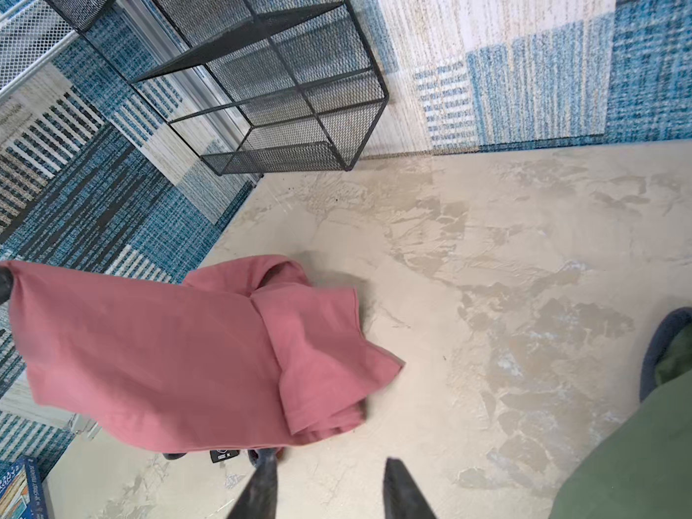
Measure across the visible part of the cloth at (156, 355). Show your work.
Physical span ≈ 28.3 cm
Endpoints: (24, 358), (384, 350)
Apparent span = √((384 - 24)² + (358 - 350)²) = 360 px
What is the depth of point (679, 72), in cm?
29.0
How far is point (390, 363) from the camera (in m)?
0.329
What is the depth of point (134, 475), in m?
0.438
